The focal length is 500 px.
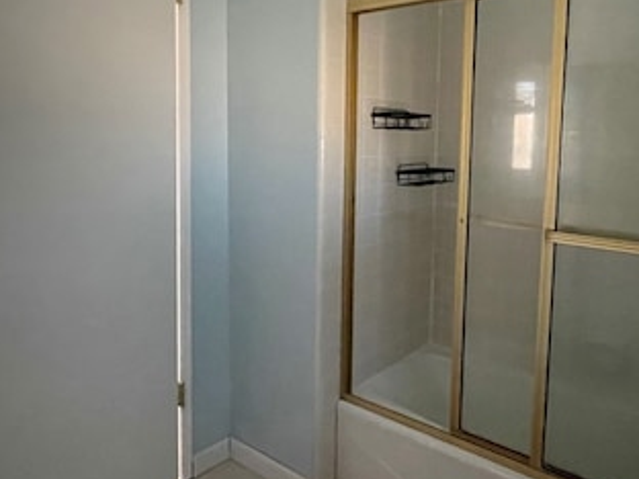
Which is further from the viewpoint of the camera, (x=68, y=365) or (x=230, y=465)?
(x=230, y=465)

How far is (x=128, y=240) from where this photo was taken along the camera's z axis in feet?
5.24

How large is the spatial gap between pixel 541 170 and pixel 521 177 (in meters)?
0.09

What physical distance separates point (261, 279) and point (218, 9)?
1.07m

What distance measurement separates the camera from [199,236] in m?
1.97

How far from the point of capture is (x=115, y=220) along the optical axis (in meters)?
1.54

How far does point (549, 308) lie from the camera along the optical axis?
1674mm

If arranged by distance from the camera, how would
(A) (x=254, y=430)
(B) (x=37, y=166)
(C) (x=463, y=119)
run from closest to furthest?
(B) (x=37, y=166)
(C) (x=463, y=119)
(A) (x=254, y=430)

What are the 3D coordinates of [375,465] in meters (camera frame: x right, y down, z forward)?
(0.20, 0.80, 1.95)

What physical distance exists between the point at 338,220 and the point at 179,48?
86 centimetres

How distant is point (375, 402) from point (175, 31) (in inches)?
61.6

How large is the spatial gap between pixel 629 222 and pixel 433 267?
37.1 inches

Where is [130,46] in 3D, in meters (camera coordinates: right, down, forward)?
(-0.59, -0.61, 1.49)

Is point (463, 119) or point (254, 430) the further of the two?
point (254, 430)

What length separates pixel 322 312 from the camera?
189 centimetres

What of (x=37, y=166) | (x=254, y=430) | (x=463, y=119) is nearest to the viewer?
(x=37, y=166)

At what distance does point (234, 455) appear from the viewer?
225 centimetres

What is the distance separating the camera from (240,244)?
2052 mm

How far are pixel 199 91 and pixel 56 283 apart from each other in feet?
2.87

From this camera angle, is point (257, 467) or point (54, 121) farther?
point (257, 467)

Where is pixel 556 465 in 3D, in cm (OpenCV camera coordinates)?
(73, 68, 168)

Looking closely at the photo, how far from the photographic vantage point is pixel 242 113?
6.34 feet

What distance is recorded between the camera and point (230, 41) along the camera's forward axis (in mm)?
1907
